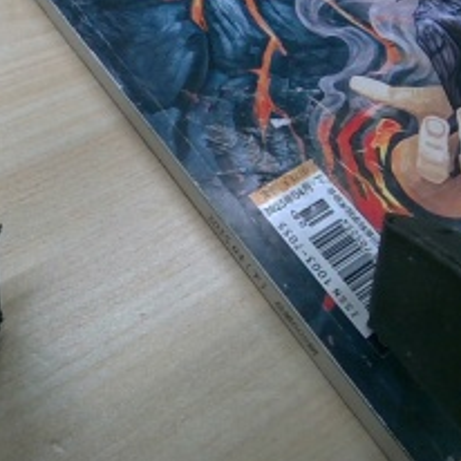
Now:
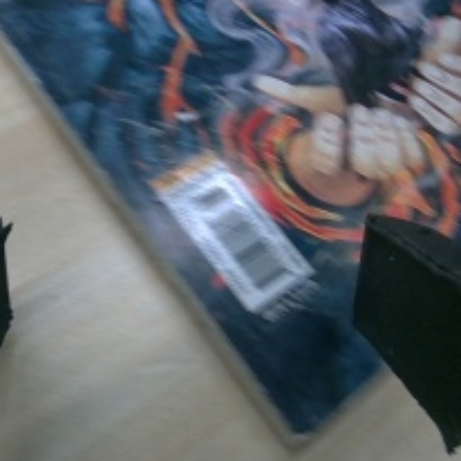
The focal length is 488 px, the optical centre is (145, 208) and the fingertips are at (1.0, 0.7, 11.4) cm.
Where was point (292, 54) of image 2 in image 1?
[387, 52]
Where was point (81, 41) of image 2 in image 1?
[164, 43]
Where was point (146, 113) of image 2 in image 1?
[237, 119]
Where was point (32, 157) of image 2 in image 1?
[116, 167]
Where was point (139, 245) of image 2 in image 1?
[239, 261]
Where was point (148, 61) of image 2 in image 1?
[235, 63]
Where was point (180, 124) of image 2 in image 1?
[273, 130]
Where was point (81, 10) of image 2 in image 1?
[162, 10]
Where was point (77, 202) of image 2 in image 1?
[165, 213]
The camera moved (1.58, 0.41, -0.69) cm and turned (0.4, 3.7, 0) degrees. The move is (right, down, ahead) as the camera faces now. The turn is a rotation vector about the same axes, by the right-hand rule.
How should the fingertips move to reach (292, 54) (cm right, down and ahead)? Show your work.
Match in image 1: (387, 52)
Lens distortion: small
Without the rotation = (387, 52) rotated by (-0.4, -3.7, 0) degrees = (348, 60)
Disparity in x = 348 − 292 = 56 px
Pixels from centre = 348 − 145 = 203 px
Depth = (focal length × move right − pixels from centre × move ahead) / disparity = (488 × 1.58 − 203 × (-0.69)) / 56 = (771.04 − (-140.07)) / 56 = 911.11 / 56 = 16.3 cm
Right of the camera = (x − centre x) × depth / focal length = (292 − 145) × 16.3 / 488 = 4.9 cm
Down from the camera = (y − centre y) × depth / focal length = (54 − 208) × 16.3 / 488 = -5.1 cm
Offset = (right, down, depth) − fingertips = (4.9, -5.1, 16.3) − (1.0, 0.7, 11.4) = (3.9, -5.8, 4.9) cm
Would closing now pinch that exact spot? no
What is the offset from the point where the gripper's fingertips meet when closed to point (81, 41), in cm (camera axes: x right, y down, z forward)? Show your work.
Match in image 1: (164, 43)
Lens distortion: small
Without the rotation = (164, 43) rotated by (-0.4, -3.7, 0) degrees = (132, 47)
Disparity in x = 132 − 81 = 51 px
Pixels from centre = 132 − 145 = -13 px
Depth = (focal length × move right − pixels from centre × move ahead) / disparity = (488 × 1.58 − (-13) × (-0.69)) / 51 = (771.04 − 8.97) / 51 = 762.07 / 51 = 14.9 cm
Right of the camera = (x − centre x) × depth / focal length = (81 − 145) × 14.9 / 488 = -2.0 cm
Down from the camera = (y − centre y) × depth / focal length = (41 − 208) × 14.9 / 488 = -5.1 cm
Offset = (right, down, depth) − fingertips = (-2.0, -5.1, 14.9) − (1.0, 0.7, 11.4) = (-3.0, -5.8, 3.5) cm
Would closing now pinch that exact spot? no
